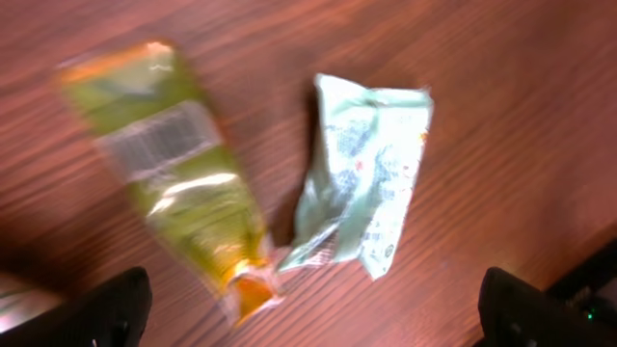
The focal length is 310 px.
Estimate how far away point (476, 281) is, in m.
0.28
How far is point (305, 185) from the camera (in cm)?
20.3
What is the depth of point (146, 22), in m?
0.15
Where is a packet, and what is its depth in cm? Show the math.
Position in the image: (373, 120)
Edge pixels: (341, 261), (375, 88)
Size in pixels = sqrt((375 - 341)^2 + (261 - 88)^2) = 176 px
Physical size ≈ 10.3 cm
Distance = focal length * physical size / size in pixels = 310 * 10.3 / 176 = 18.1 cm
